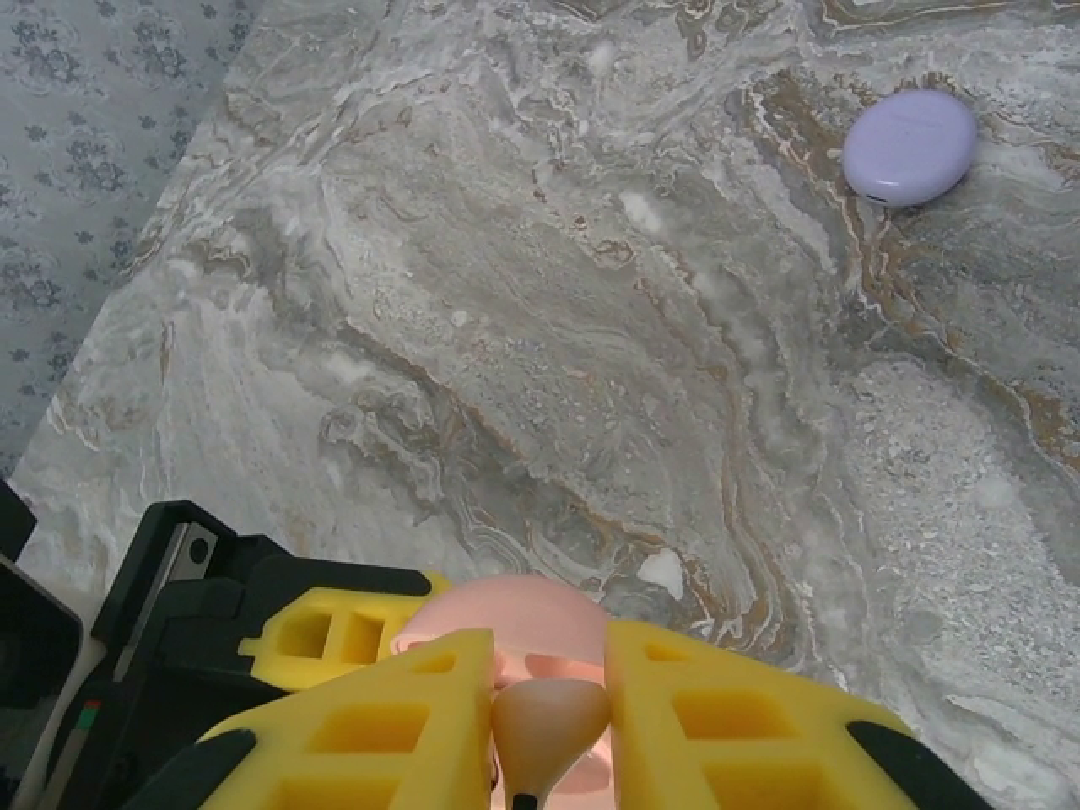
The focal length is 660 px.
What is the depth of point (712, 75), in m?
0.342
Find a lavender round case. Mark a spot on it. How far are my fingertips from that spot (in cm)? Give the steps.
Where the fingertips would meet: at (549, 655), depth ~ 9.3 cm
Lavender round case: at (908, 147), depth ~ 26.6 cm
Ahead = object depth - fingertip depth = 26.6 - 9.3 = 17.3 cm
Right of the fingertips ~ 14.8 cm
Down from the fingertips ~ -14.1 cm
Straight-line distance = sqrt(ahead**2 + right**2 + down**2) = sqrt(17.3**2 + 14.8**2 + (-14.1)**2) = 26.8 cm
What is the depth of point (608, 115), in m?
0.366
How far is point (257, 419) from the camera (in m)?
0.425
